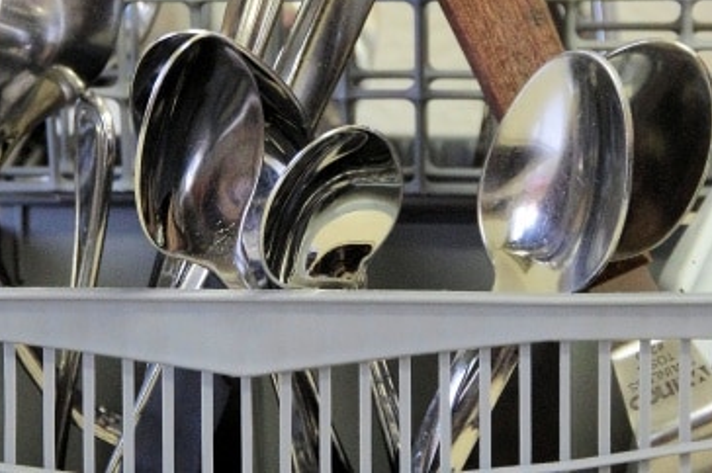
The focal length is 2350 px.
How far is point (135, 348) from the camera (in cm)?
41.6
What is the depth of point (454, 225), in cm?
51.1
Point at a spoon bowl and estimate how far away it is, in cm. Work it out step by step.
Pixel: (200, 157)
Edge pixels: (196, 262), (206, 36)
Size in pixels = √((206 - 196)² + (262 - 36)²) = 226 px
Actual size ≈ 4.2 cm
Depth = focal length × actual size / size in pixels = 2350 × 4.2 / 226 = 43.7 cm
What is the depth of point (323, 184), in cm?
43.2
